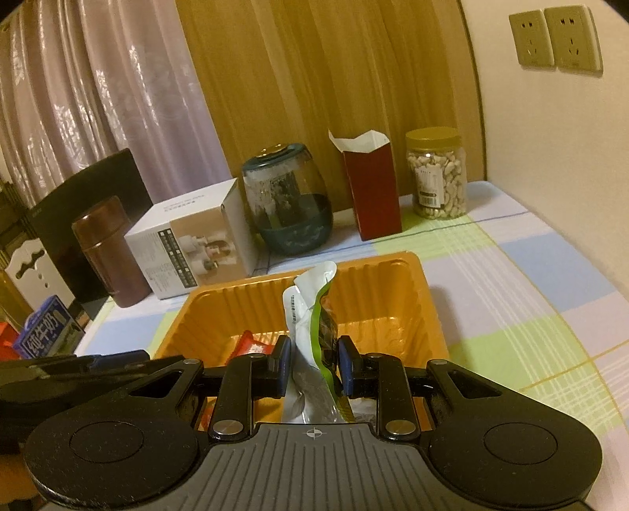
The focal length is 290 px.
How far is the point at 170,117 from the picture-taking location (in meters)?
1.15

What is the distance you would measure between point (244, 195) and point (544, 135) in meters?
0.50

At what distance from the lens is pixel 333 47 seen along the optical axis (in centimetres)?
39.3

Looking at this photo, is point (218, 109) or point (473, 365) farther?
point (218, 109)

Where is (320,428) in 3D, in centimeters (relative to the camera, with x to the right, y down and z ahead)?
(0.2, 3.4, 5.8)

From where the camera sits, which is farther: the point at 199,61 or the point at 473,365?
the point at 199,61

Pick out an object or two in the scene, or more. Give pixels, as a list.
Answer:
- blue milk carton [43, 330]

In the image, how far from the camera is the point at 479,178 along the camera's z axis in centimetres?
53.0

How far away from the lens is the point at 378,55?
15.75 inches

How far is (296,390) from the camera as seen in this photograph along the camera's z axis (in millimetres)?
124

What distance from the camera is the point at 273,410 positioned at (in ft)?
0.81

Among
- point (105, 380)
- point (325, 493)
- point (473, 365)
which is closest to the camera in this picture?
point (325, 493)

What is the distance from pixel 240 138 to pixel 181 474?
53.1 centimetres

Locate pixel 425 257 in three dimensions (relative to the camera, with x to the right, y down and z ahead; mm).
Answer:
(155, -20, 385)

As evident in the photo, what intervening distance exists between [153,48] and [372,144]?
1329mm

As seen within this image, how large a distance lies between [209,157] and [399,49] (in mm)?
1109

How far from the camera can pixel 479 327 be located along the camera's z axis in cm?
26.7

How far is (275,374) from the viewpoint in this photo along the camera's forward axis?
0.305 feet
